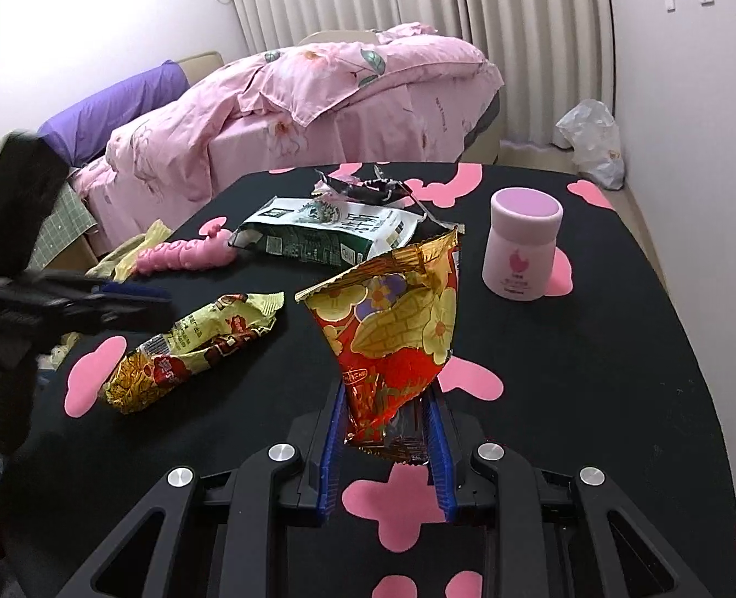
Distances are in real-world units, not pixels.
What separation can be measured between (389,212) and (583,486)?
0.25 metres

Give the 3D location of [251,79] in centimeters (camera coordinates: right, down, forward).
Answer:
(-26.8, -49.4, 61.8)

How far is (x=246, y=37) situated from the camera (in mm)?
2134

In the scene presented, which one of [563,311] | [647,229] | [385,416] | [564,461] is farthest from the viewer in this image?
[647,229]

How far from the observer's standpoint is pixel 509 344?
196 millimetres

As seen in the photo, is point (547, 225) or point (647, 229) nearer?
point (547, 225)

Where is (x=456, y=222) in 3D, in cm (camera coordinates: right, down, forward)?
(8.4, -7.3, 31.1)

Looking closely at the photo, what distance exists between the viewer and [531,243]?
196 mm

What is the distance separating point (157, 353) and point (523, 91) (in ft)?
7.33

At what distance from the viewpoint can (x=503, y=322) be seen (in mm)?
210

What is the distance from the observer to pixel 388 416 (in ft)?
0.33

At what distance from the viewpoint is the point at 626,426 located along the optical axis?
13.6cm

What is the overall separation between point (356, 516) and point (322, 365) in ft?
0.31

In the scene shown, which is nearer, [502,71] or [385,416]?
[385,416]

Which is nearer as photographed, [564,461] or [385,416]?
[385,416]

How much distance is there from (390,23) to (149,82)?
5.415 feet

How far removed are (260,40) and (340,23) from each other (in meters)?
0.76

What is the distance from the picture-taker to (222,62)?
2073mm

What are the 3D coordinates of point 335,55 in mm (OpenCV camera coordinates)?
(-59, -410, 462)

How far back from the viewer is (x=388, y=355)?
104 millimetres

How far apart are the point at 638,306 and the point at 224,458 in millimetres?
299

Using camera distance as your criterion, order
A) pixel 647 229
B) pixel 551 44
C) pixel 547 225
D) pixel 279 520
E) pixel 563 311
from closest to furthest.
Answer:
pixel 279 520 < pixel 547 225 < pixel 563 311 < pixel 647 229 < pixel 551 44

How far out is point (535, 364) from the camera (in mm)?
182
